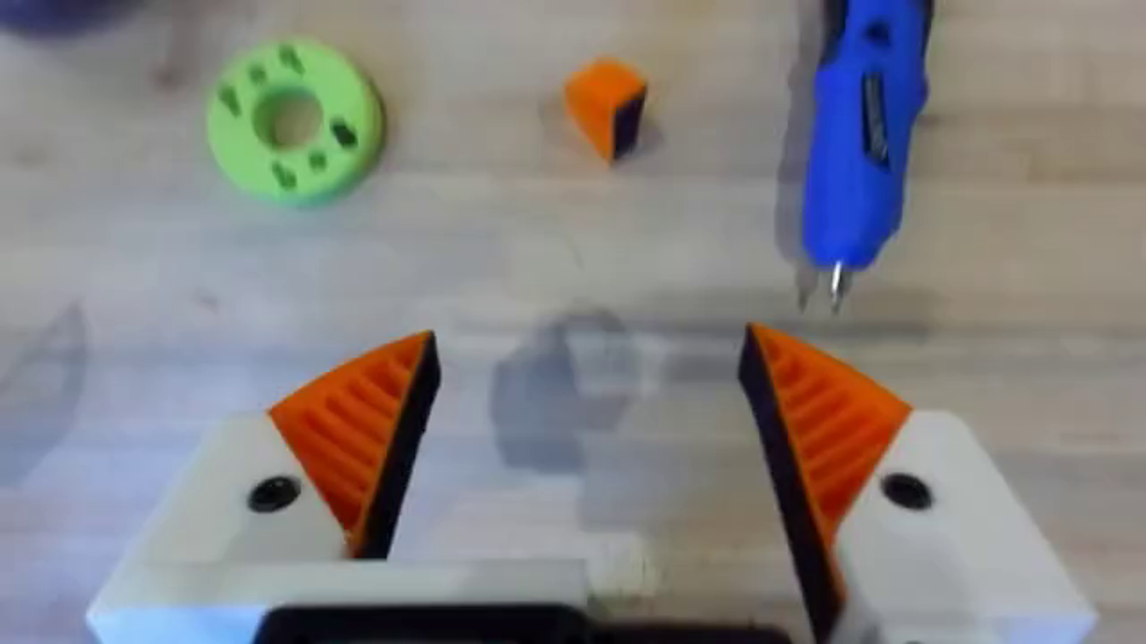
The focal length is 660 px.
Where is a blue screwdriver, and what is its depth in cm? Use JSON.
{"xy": [878, 29], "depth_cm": 32.3}
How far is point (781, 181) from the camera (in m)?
0.36
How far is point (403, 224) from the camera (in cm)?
35.8
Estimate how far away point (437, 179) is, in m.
0.36
